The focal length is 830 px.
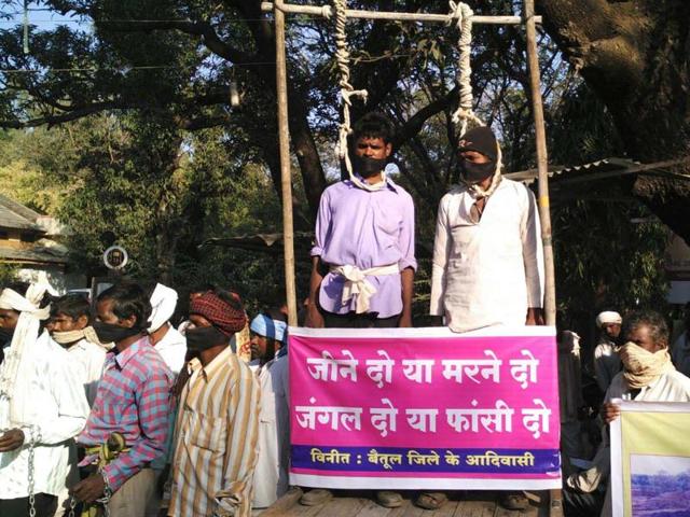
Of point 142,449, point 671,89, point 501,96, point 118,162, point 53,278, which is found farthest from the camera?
point 53,278

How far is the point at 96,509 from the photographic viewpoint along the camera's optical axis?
3.66 meters

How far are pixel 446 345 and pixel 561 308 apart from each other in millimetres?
9979

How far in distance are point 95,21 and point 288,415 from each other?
1032 centimetres

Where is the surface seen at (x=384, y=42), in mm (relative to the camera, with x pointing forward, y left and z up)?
(11961, -569, 3126)

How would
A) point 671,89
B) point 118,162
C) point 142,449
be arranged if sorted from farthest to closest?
point 118,162 → point 671,89 → point 142,449

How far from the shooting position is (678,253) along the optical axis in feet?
52.1

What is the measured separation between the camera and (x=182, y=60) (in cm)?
1408

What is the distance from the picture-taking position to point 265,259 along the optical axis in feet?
70.0

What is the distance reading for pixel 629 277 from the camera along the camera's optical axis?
12.3 metres

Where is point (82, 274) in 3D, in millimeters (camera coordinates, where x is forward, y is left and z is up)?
(27812, 8827, -526)

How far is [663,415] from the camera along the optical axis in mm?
3764

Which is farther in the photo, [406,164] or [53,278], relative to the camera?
[53,278]

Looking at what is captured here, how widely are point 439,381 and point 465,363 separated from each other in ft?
0.47

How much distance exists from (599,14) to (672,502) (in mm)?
3558

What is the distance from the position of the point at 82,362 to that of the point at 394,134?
111 inches

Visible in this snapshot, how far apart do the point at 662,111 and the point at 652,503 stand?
313 cm

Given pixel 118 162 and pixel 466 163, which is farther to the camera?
pixel 118 162

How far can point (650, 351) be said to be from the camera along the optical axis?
14.8 ft

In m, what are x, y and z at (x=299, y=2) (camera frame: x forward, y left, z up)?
(13.83, 0.77, 4.28)

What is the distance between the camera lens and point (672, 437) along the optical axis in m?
3.76

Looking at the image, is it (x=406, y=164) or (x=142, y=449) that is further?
(x=406, y=164)

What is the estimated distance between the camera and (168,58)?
44.1 feet
